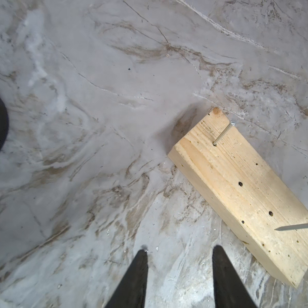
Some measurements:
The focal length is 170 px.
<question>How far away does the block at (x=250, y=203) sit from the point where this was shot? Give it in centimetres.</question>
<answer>approx. 18.2 centimetres</answer>
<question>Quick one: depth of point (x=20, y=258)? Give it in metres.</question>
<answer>approx. 0.184 metres</answer>
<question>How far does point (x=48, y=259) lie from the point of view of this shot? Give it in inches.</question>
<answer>approx. 7.3 inches</answer>
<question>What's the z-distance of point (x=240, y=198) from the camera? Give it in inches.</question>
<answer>approx. 7.2 inches</answer>
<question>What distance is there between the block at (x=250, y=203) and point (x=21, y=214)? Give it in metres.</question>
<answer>approx. 0.244 metres</answer>
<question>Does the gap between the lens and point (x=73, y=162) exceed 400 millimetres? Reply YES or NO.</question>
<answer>NO</answer>
